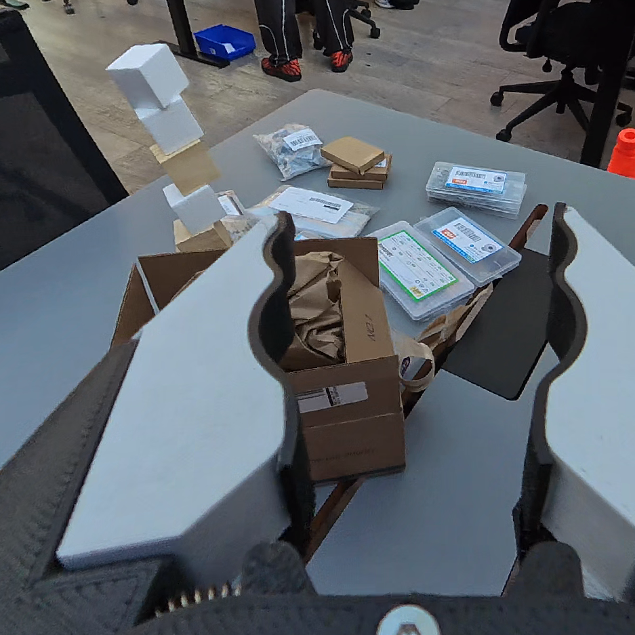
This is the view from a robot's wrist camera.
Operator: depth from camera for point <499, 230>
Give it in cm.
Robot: 78.3 centimeters
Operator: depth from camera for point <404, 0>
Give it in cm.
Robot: 355.5 centimeters
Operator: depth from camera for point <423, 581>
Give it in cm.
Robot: 49.0 centimeters
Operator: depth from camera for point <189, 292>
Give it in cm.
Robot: 10.9 centimeters
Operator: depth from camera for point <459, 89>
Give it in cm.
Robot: 273.4 centimeters
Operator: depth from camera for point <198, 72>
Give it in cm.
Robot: 309.5 centimeters
